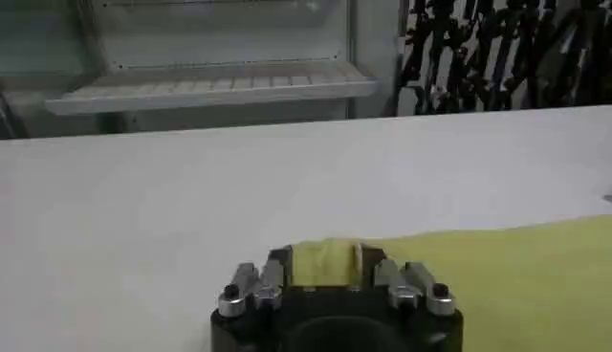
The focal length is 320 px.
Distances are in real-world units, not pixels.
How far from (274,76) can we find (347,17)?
39.5cm

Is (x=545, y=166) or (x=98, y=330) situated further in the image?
(x=545, y=166)

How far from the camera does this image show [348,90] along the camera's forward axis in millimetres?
895

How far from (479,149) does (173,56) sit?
1.117 metres

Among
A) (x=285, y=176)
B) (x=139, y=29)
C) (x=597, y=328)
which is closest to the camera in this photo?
(x=597, y=328)

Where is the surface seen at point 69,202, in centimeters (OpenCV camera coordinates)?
(-22.8, 2.1, 30.0)

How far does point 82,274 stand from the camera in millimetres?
221

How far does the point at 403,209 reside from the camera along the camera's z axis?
28.0 cm

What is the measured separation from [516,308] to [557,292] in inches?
1.35

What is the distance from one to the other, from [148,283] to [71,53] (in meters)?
1.104

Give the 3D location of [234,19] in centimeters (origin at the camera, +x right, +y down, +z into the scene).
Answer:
(-25.7, -57.1, 111.7)

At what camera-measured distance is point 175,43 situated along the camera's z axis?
3.703ft

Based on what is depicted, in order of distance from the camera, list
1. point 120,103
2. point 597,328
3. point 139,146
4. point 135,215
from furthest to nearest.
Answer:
1. point 120,103
2. point 139,146
3. point 135,215
4. point 597,328

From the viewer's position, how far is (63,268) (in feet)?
0.744

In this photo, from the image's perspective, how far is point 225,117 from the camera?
1.234 metres

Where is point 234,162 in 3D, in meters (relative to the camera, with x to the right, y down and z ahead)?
(-0.084, -0.021, 0.366)

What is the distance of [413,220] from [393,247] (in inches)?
1.62

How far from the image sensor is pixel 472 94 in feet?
3.601

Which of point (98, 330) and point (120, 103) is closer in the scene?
point (98, 330)

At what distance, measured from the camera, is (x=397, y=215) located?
272 mm

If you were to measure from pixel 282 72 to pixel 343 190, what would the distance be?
33.02 inches

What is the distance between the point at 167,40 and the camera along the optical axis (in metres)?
1.121

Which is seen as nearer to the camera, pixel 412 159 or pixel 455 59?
pixel 412 159
